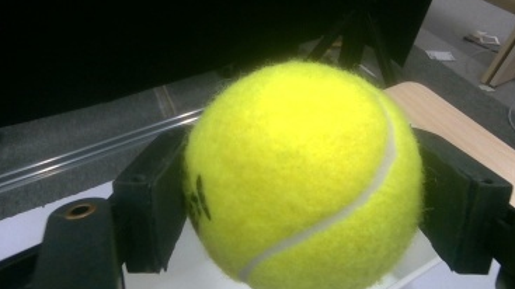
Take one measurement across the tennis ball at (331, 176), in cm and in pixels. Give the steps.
True size ≈ 6.1 cm
Edge pixels: (185, 176), (423, 176)
Apparent size = 423 - 185 = 238 px
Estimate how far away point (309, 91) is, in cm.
7.2
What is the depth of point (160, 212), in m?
0.069
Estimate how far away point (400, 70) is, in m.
1.491
